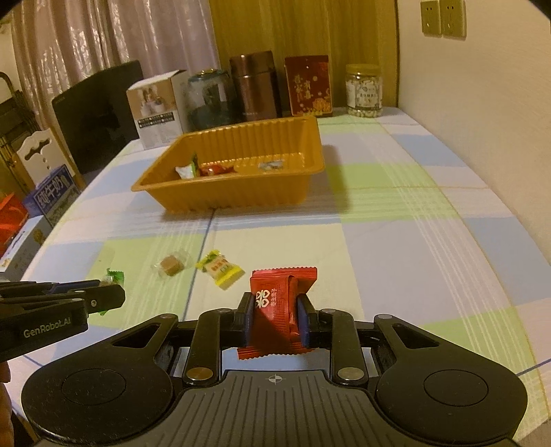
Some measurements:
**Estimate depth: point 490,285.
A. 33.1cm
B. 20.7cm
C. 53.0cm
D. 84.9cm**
B. 20.7cm

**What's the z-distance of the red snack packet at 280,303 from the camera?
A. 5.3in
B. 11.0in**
A. 5.3in

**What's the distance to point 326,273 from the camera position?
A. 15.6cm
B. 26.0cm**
B. 26.0cm

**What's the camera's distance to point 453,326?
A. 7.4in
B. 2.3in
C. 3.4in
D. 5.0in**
A. 7.4in

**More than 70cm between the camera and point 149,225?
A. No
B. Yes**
A. No

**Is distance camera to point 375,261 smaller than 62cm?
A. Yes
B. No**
A. Yes

